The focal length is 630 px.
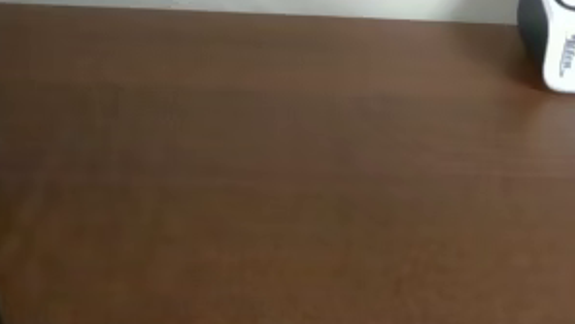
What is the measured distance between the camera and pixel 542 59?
0.497 metres

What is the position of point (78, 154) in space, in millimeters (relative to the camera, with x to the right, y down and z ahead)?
(-136, -6, 423)

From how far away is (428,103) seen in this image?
19.09 inches

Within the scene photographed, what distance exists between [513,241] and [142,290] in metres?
0.206

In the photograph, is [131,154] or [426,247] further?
[131,154]

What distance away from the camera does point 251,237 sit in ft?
1.188

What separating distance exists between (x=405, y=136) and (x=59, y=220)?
0.232 meters

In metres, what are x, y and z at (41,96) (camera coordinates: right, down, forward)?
(-0.185, -0.051, 0.483)

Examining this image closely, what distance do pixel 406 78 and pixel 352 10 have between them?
0.137m

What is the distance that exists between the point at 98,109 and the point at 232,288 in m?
0.203

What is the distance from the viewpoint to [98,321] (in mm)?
313

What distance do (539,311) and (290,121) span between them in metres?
0.215

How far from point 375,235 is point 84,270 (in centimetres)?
15.8

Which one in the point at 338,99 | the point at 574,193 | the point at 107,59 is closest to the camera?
the point at 574,193

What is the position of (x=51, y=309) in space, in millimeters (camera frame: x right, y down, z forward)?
(-113, 70, 318)

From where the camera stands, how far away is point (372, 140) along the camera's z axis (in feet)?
1.454

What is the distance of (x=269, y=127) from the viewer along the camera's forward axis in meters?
0.454

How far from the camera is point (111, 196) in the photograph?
0.388 m

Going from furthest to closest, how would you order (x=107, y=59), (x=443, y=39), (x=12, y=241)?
(x=443, y=39)
(x=107, y=59)
(x=12, y=241)

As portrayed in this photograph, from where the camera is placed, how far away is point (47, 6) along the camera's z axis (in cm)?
61.7

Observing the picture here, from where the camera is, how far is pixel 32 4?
0.620 meters

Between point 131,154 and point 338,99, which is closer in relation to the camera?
point 131,154

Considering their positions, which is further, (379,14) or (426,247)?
(379,14)
